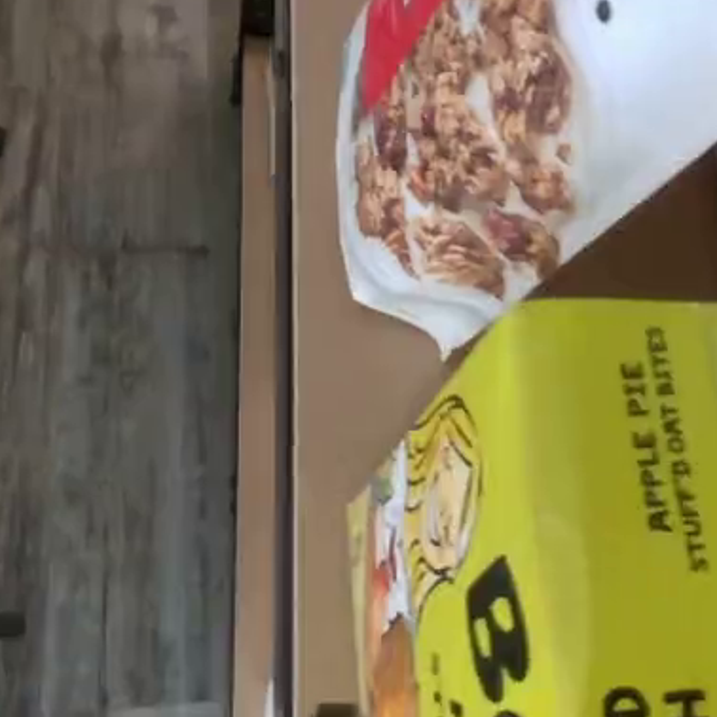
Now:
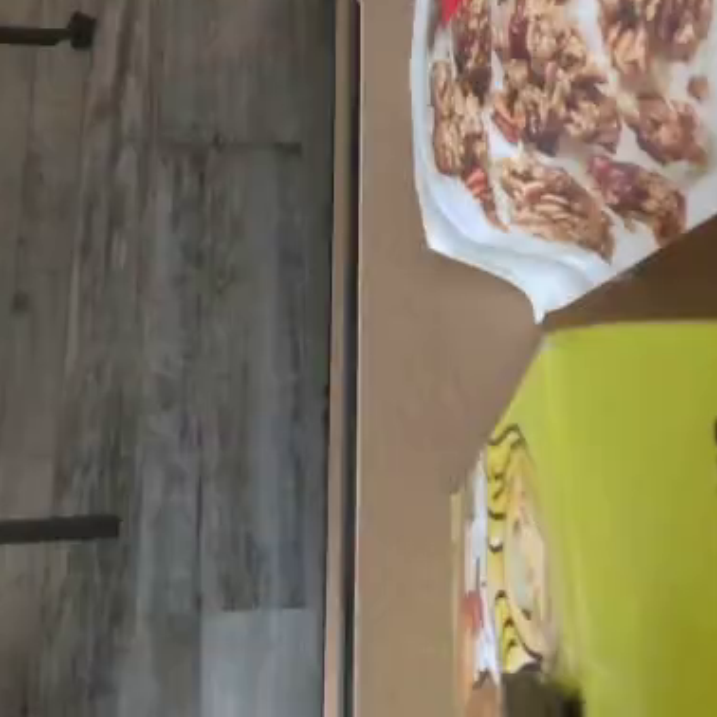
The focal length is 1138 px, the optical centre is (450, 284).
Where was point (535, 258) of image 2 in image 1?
[441, 303]
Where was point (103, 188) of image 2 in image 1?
[11, 291]
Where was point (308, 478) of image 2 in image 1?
[214, 571]
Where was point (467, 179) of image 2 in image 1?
[386, 238]
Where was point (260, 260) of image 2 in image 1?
[168, 359]
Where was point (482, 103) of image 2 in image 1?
[399, 174]
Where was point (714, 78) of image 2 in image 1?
[575, 145]
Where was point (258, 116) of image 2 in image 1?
[166, 222]
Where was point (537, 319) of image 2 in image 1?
[443, 357]
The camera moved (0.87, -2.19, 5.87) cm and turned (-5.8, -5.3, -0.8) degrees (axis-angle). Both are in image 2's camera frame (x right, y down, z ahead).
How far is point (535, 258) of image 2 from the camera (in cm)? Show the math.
In image 1: (441, 303)
Lens distortion: small
Without the rotation = (441, 303) rotated by (5.8, 5.3, 0.8) degrees = (547, 188)
Parallax in y = 188 - 258 = -70 px
Pixels from centre = 188 - 284 = -96 px
Depth = (focal length · move down - pixels from centre · move ahead) / parallax = (1138 · (-2.19) - (-96) · 5.87) / (-70) = (-2492.22 - (-563.52)) / (-70) = -1928.7 / (-70) = 27.6 cm
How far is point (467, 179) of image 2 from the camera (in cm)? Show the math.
In image 1: (386, 238)
Lens distortion: small
Without the rotation = (386, 238) rotated by (5.8, 5.3, 0.8) degrees = (493, 122)
Parallax in y = 122 - 179 = -57 px
Pixels from centre = 122 - 284 = -162 px
Depth = (focal length · move down - pixels from centre · move ahead) / parallax = (1138 · (-2.19) - (-162) · 5.87) / (-57) = (-2492.22 - (-950.94)) / (-57) = -1541.28 / (-57) = 27.0 cm
